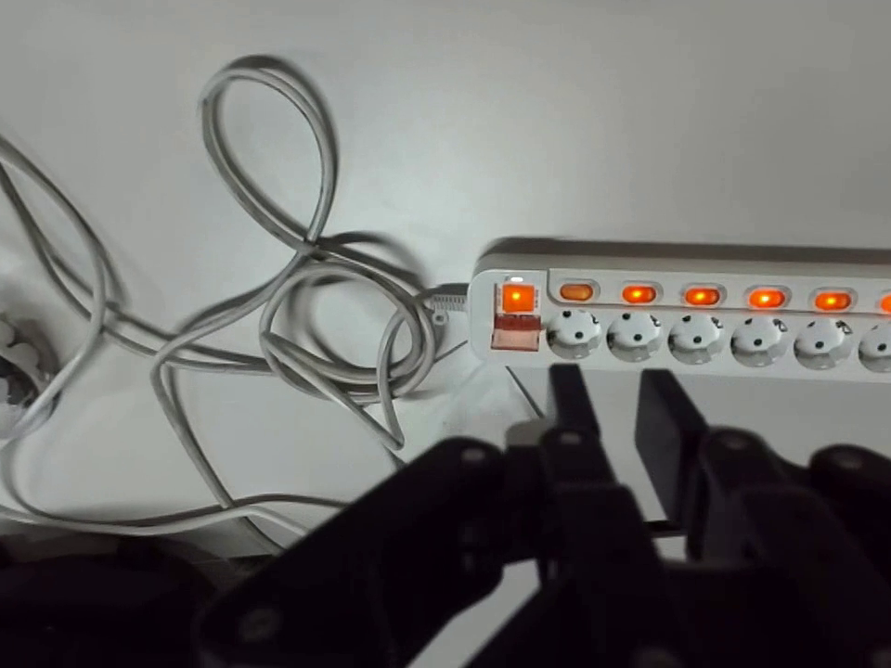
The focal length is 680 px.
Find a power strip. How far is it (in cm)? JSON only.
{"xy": [819, 321], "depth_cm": 46.4}
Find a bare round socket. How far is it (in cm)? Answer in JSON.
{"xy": [695, 335], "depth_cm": 48.1}
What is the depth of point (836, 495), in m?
0.12
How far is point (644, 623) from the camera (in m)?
0.07
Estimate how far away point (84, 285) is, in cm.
53.5
